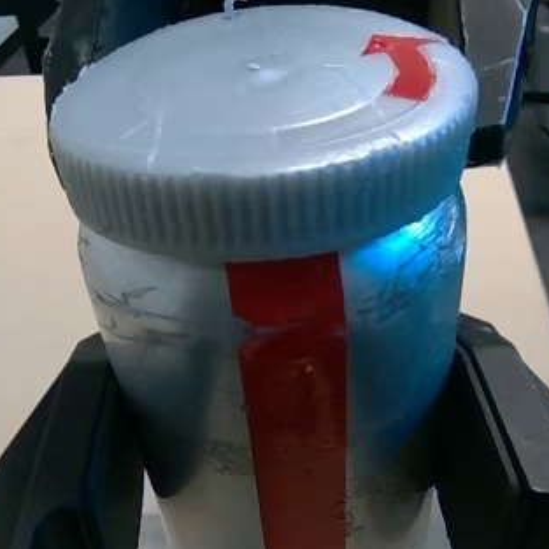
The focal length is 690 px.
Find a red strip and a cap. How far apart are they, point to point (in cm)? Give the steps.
Red strip: pixel (292, 299), depth ≈ 8.1 cm
Cap: pixel (263, 132), depth ≈ 7.8 cm
Offset in the image plane ≈ 1.9 cm
Depth offset = 8.1 − 7.8 = 0.3 cm
Distance = √(offset in the image plane² + depth offset²) = √(1.9² + 0.3²) = 1.9 cm
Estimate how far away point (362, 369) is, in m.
0.09
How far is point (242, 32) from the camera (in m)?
0.10
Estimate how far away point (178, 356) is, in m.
0.09
